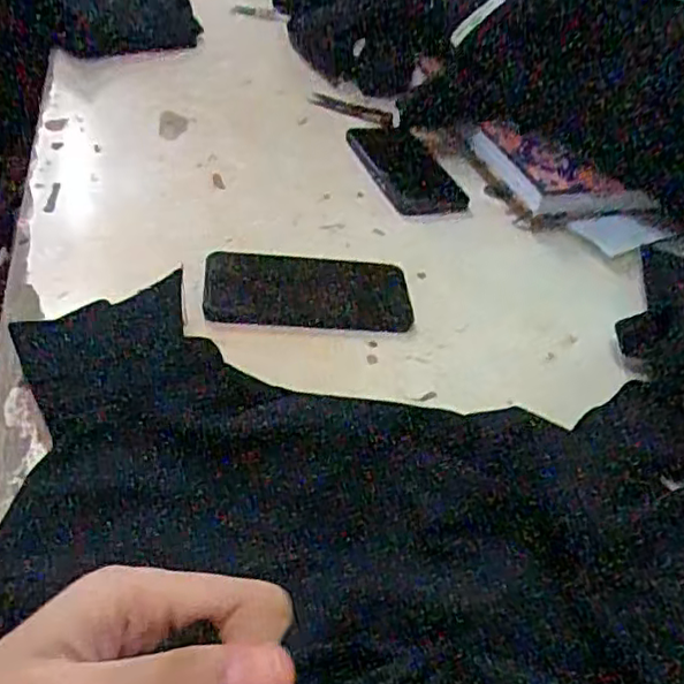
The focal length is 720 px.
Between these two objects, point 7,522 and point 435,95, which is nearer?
point 7,522

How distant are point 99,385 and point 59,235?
232 millimetres

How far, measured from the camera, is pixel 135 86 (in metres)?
0.87

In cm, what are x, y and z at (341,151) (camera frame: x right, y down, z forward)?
(-0.1, -19.4, 75.0)

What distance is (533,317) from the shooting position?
0.62 metres

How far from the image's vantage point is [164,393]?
446 millimetres

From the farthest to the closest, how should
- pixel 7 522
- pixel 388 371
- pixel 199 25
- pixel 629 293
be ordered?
pixel 199 25
pixel 629 293
pixel 388 371
pixel 7 522

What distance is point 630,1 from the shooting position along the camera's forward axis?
0.81 meters

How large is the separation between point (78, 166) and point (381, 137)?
1.028 feet

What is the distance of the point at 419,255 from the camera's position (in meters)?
0.67

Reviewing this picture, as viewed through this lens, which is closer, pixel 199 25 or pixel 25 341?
pixel 25 341

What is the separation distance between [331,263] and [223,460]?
0.24 meters

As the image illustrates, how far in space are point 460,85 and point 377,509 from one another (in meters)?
0.57

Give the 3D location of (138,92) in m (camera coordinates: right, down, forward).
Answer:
(-0.244, -0.298, 0.870)

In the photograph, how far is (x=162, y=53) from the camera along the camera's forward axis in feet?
2.98

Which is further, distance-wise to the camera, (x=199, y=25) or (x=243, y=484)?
(x=199, y=25)

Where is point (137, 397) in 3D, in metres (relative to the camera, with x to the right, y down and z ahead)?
(-0.128, 0.035, 0.442)

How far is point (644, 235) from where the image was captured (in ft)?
2.33

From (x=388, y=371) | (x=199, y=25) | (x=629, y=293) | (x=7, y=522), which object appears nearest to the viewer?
(x=7, y=522)

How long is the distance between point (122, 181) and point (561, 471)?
0.48 metres

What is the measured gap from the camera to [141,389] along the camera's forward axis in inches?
17.51

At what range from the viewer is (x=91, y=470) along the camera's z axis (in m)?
0.41

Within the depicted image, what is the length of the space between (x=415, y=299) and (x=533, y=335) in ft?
0.33
